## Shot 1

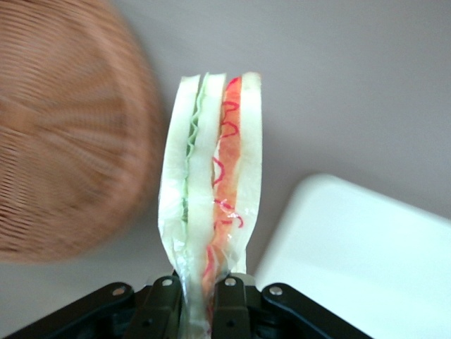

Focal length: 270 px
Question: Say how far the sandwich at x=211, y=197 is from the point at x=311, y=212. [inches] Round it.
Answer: 9 in

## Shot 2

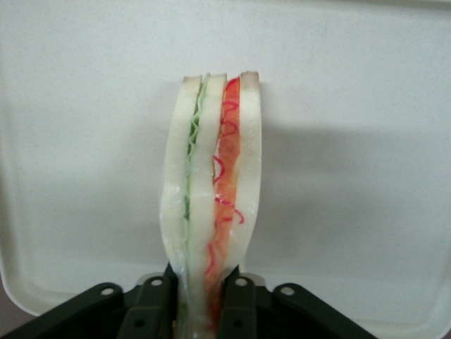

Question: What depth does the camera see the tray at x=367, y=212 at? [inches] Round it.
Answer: 8 in

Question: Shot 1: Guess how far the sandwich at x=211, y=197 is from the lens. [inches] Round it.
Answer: 5 in

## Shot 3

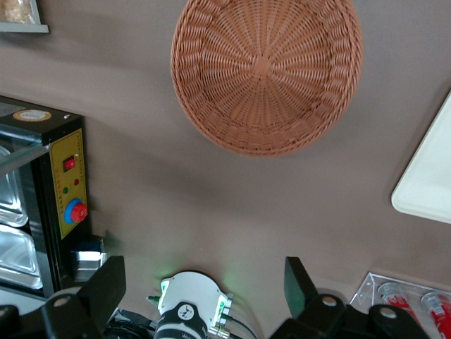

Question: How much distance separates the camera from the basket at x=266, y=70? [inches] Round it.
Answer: 18 in

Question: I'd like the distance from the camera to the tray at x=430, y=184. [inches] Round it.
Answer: 20 in

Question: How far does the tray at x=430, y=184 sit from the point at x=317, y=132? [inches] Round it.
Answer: 10 in

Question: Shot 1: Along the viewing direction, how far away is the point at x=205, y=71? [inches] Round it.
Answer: 11 in

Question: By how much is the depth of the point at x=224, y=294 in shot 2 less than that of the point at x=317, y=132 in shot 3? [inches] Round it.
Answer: 13 in

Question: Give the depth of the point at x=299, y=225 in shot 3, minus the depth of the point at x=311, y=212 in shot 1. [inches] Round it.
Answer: 11 in

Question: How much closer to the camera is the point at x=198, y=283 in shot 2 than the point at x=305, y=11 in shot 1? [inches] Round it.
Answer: 6 in

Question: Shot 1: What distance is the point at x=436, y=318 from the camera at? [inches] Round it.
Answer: 15 in

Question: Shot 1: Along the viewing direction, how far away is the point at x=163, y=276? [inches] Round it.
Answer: 5 in

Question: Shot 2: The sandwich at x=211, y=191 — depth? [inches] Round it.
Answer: 5 in

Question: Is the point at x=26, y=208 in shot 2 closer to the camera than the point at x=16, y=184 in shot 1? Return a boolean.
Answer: True

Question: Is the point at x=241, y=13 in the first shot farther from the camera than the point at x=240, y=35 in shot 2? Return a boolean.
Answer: True

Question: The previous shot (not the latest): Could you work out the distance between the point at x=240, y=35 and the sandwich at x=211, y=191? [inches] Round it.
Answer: 4 in

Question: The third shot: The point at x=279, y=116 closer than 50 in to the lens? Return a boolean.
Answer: True

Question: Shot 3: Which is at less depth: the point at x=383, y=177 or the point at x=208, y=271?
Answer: The point at x=383, y=177

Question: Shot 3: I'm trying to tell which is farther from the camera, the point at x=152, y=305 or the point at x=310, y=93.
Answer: The point at x=152, y=305

